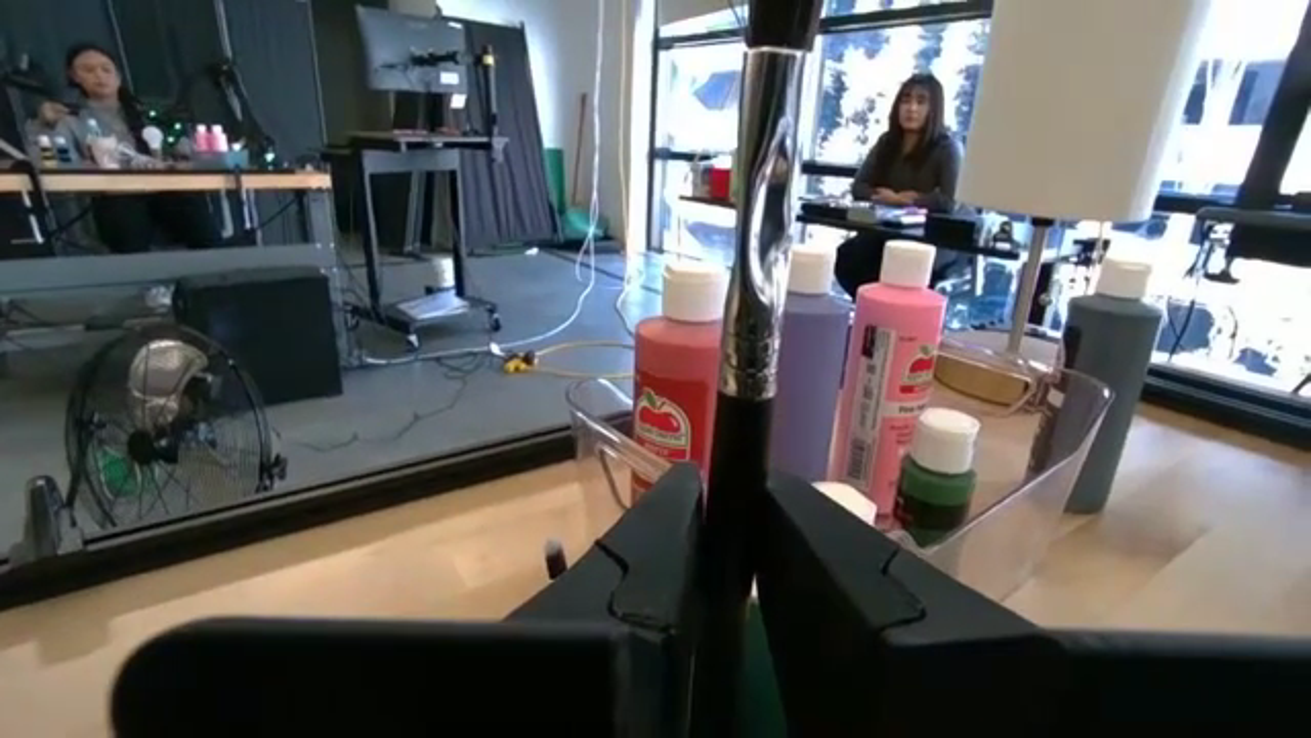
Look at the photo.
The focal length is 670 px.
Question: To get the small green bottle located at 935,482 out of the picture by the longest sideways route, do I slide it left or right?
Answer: left

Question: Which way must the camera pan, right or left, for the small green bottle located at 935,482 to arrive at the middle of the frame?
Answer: right

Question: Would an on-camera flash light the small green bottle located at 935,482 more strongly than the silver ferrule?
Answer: no

